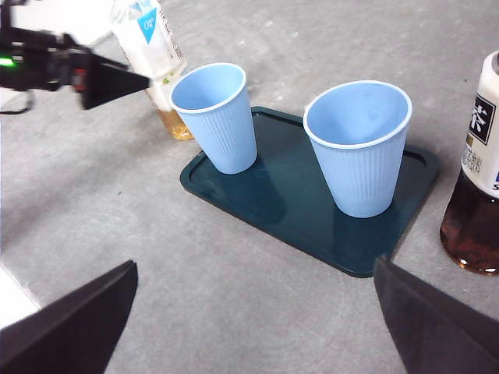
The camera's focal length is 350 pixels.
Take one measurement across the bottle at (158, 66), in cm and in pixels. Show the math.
Real size ≈ 5.6 cm
Opposite edges: (142, 74), (183, 55)
Size in the image = √((183 - 142)² + (74 - 55)²) = 45 px
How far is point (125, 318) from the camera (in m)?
0.11
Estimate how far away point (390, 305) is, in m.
0.11
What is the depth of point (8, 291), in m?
0.40
